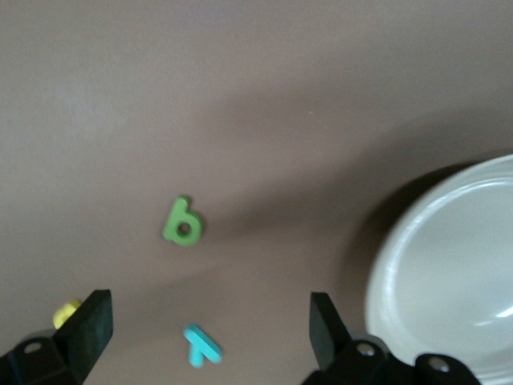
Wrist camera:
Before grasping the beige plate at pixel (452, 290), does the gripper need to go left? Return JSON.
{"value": false}

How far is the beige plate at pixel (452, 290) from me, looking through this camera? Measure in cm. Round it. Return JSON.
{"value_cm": 24}

